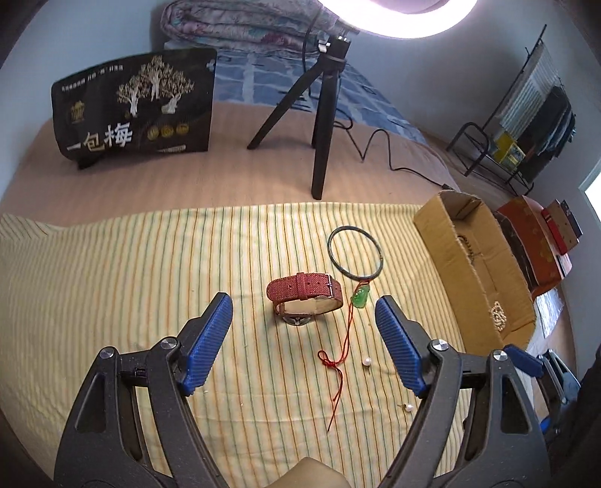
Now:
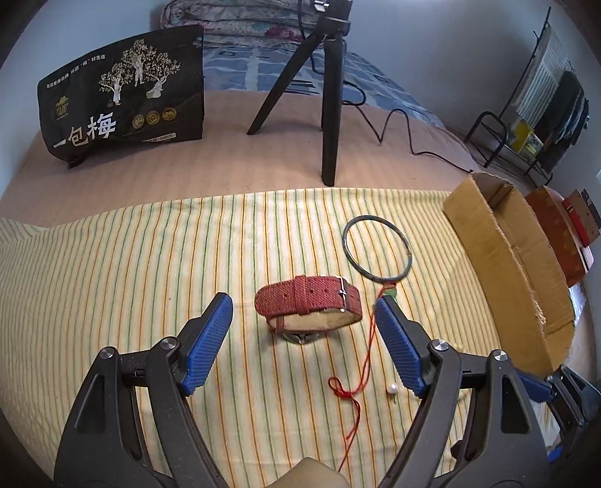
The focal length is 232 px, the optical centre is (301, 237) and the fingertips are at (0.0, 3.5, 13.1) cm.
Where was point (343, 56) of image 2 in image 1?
[337, 88]
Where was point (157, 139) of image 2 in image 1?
[168, 150]
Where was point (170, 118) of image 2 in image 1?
[183, 133]
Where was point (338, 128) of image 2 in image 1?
[328, 150]
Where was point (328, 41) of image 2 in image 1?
[326, 77]
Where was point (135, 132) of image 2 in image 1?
[149, 143]
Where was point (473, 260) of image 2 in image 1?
[437, 265]
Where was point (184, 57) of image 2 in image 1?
[197, 77]
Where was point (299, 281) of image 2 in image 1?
[300, 276]
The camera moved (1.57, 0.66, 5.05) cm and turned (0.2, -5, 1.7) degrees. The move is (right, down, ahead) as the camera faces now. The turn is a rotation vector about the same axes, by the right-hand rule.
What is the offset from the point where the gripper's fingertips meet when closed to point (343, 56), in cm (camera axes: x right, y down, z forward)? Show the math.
Match in image 1: (337, 88)
Lens distortion: too large to triangulate
Depth by eye ≈ 17.0 cm
Right of the camera ≈ 4.0 cm
Down from the camera ≈ -17.4 cm
Offset = (right, down, depth) - fingertips = (4.0, -17.4, 17.0) - (0.0, 3.5, 13.1) = (4.0, -20.9, 3.9) cm
Would closing now pinch that exact spot? no
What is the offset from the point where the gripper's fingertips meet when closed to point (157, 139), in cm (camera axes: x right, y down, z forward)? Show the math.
Match in image 1: (168, 150)
Lens distortion: too large to triangulate
Depth by eye ≈ 21.8 cm
Right of the camera ≈ -17.1 cm
Down from the camera ≈ -11.6 cm
Offset = (right, down, depth) - fingertips = (-17.1, -11.6, 21.8) - (0.0, 3.5, 13.1) = (-17.1, -15.1, 8.7) cm
Would closing now pinch that exact spot? no
